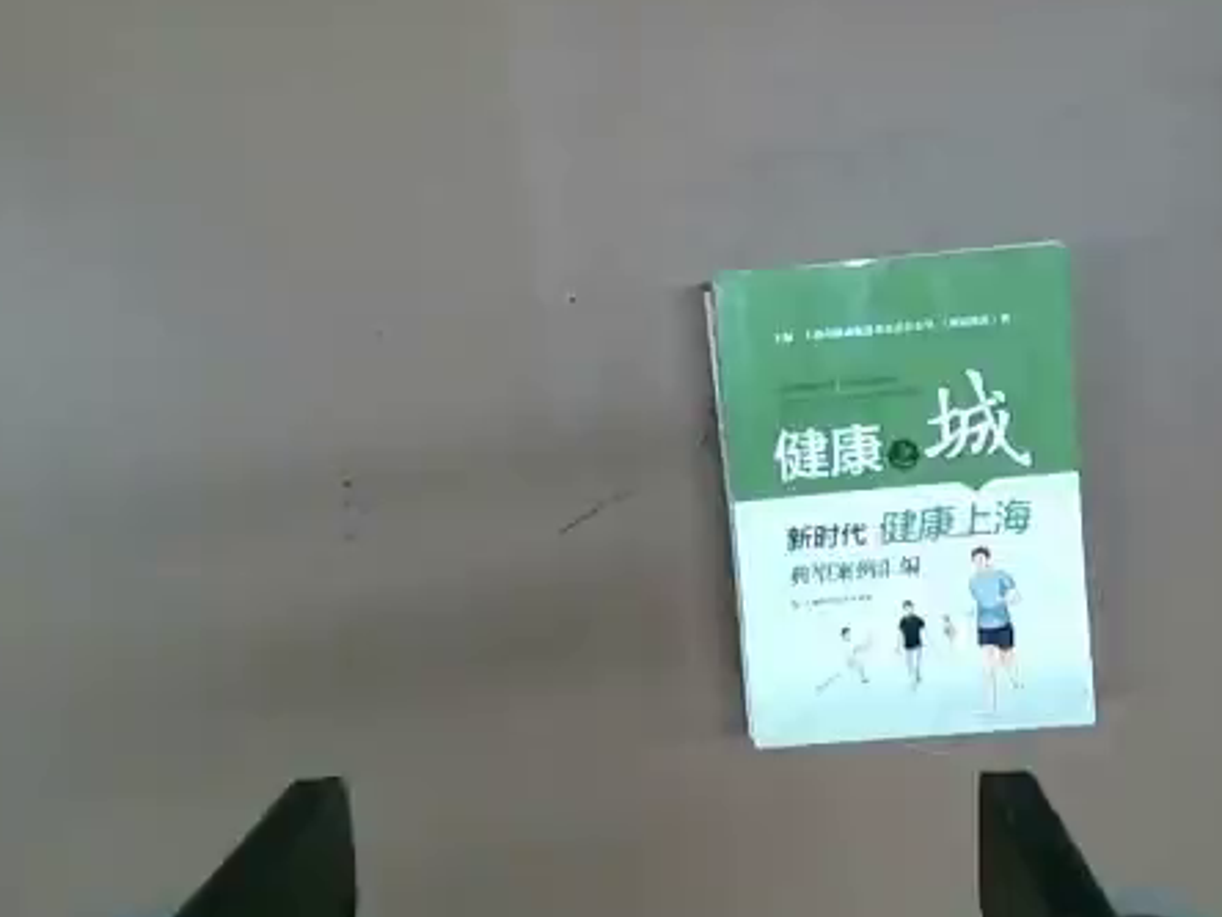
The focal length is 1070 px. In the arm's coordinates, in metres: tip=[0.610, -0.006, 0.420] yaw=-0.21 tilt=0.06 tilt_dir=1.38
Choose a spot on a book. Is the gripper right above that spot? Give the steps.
Book: at (898, 395)
Going straight down, the gripper lands at: (720, 463)
Offset right in the image ≈ 0.088 m
Offset up in the image ≈ 0.037 m
Image right, in the arm's axes = (cos(yaw), sin(yaw)) = (cos(-0.21), sin(-0.21)) = (0.978, -0.208)
Image up, in the arm's axes = (-sin(yaw), cos(yaw)) = (0.208, 0.978)
Move = offset right × image right + offset up × image up = 0.088 × (0.978, -0.208) + 0.037 × (0.208, 0.978) = (0.094, 0.018) m
Target = tip + move = (0.610, -0.006) + (0.094, 0.018) = (0.704, 0.012) m
Length of the move = √(0.094² + 0.018²) = 0.096 m
Lined up (within 0.02 m)? 0.096 ≥ 0.02, so no
